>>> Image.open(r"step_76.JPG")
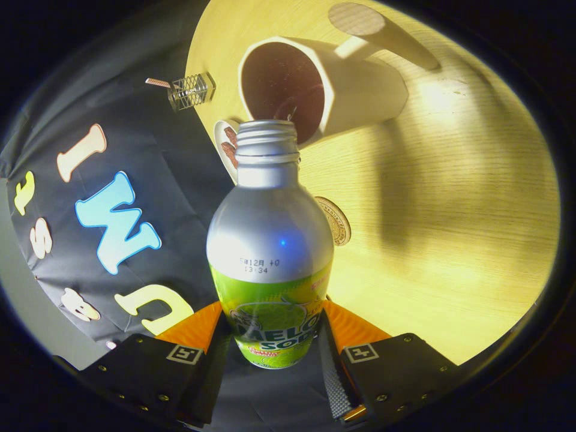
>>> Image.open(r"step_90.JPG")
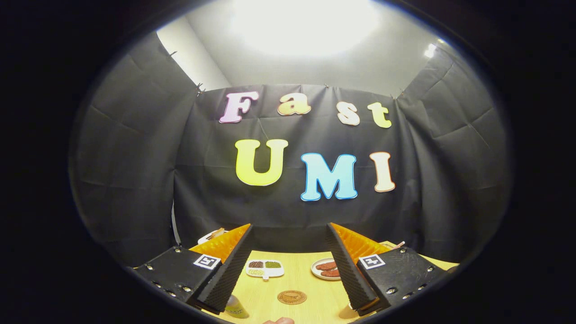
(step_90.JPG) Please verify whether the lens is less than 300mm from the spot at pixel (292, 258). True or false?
false

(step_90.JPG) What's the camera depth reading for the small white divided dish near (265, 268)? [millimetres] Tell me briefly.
466mm, roughly.

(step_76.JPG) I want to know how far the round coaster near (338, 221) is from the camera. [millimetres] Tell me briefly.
About 303mm.

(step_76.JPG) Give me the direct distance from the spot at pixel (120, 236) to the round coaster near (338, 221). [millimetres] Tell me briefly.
Estimated: 726mm.

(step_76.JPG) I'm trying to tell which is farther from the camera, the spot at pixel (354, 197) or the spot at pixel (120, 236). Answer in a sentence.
The spot at pixel (120, 236) is the farther one.

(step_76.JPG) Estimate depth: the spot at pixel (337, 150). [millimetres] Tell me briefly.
Approximately 227mm.

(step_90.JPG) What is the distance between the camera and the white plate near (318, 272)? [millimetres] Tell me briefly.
Depth: 435mm.

